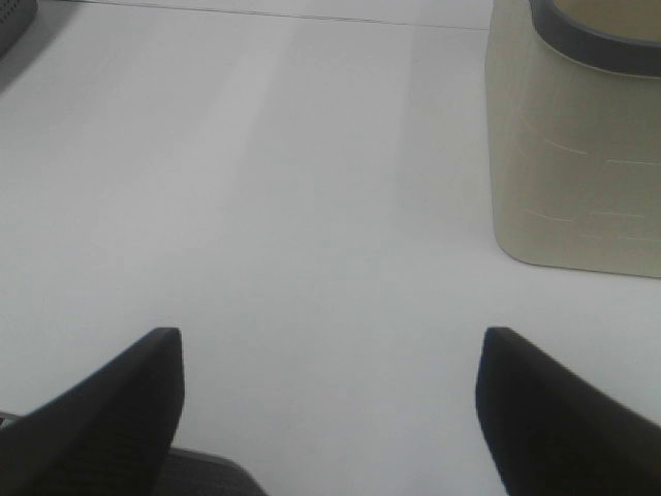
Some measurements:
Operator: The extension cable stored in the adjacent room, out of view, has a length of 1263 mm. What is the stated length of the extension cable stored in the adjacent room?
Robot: The stated length of the extension cable is 1263 mm.
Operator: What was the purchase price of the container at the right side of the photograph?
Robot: The purchase price of the container cannot be determined from the photograph.
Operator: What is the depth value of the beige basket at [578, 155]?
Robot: about 33 cm
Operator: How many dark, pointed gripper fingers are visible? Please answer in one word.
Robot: Two
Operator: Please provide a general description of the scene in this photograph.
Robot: The photograph shows a mostly empty, smooth, pale surface. A beige container with a dark rim is partly visible at the upper right, and part of a dark grey object appears in the upper left corner. Dark gripper parts extend into view along the lower edge.
